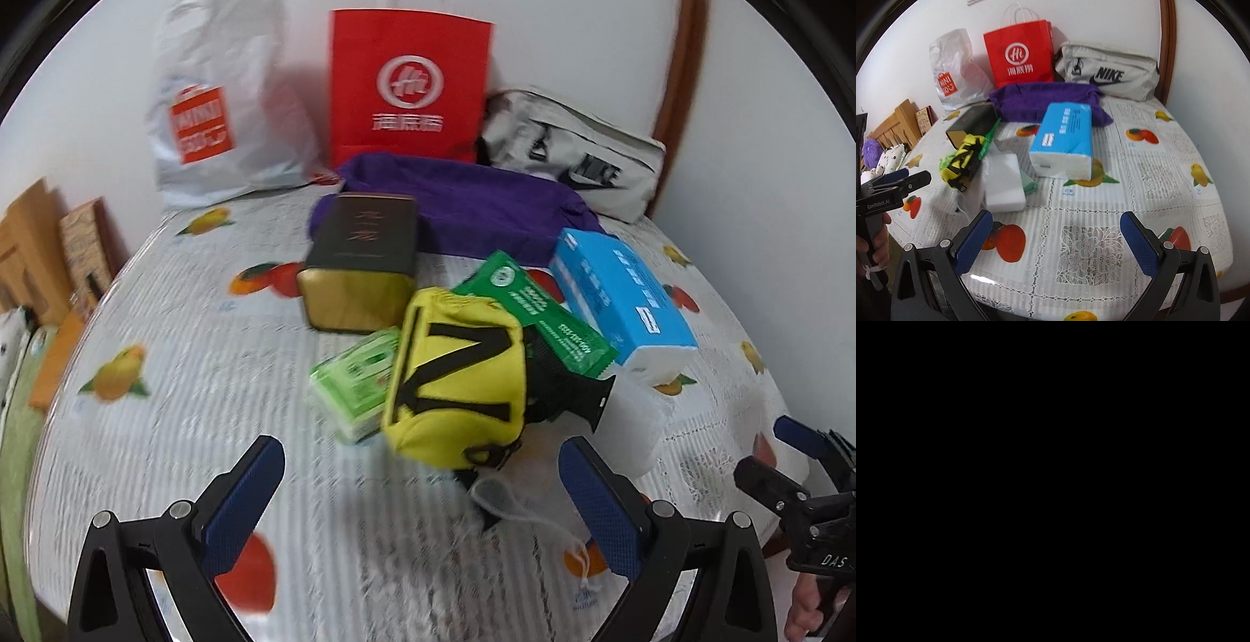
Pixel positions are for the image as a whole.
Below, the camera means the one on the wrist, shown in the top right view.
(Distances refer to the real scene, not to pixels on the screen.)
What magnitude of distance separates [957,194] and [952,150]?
0.517 feet

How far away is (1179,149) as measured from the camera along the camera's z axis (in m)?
0.266

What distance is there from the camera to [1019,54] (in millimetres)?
409

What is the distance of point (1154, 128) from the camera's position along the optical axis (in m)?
0.324

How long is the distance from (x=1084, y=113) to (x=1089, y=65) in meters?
0.271

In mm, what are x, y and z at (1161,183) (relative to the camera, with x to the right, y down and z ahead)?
(182, 27, 215)

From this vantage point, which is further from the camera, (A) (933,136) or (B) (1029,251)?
(A) (933,136)

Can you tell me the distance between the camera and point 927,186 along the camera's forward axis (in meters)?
0.248

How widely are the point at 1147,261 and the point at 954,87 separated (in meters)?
0.651

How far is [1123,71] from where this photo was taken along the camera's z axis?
378 millimetres

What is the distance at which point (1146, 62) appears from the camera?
1.154ft

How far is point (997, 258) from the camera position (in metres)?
0.161

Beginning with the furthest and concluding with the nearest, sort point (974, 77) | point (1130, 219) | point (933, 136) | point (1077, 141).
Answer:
point (974, 77) > point (933, 136) > point (1077, 141) > point (1130, 219)

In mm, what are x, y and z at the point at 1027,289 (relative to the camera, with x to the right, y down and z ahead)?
(-33, 142, 134)

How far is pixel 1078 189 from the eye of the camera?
226 mm

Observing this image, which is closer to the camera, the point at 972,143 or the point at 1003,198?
the point at 1003,198

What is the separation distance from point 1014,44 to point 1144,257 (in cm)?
60.0
